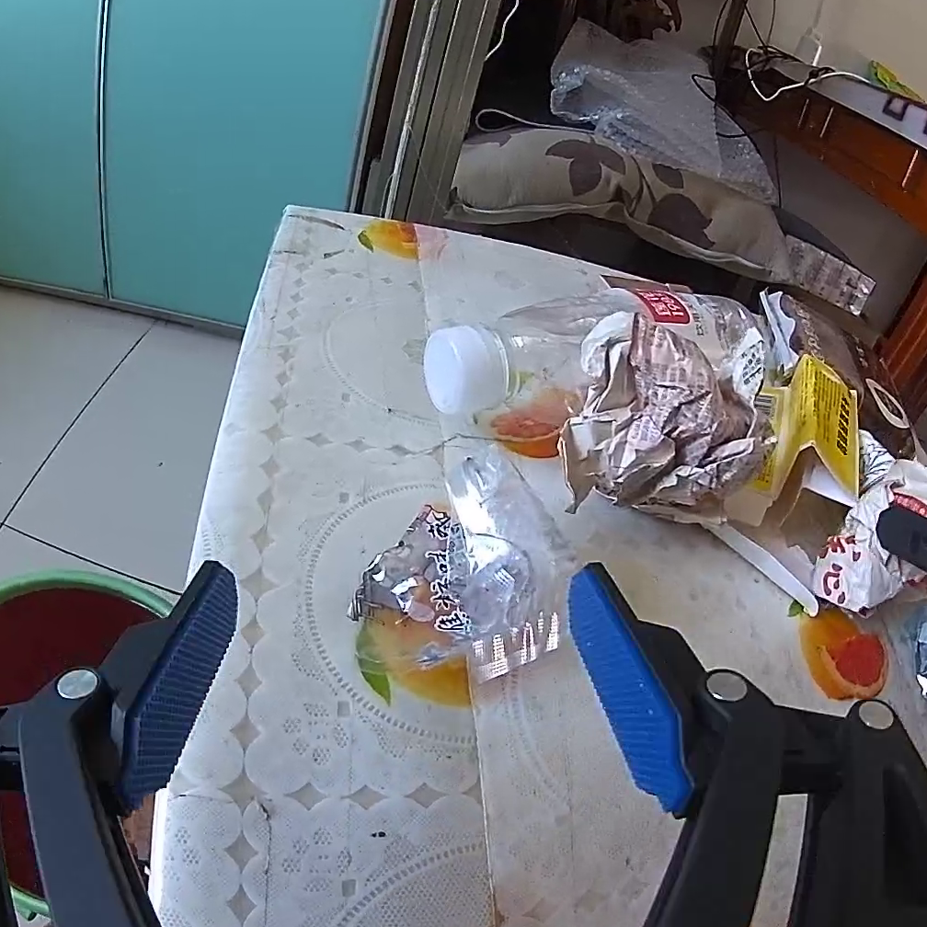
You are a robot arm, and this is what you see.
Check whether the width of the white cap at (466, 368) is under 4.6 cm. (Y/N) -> Y
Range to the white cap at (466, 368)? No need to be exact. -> approximately 19 cm
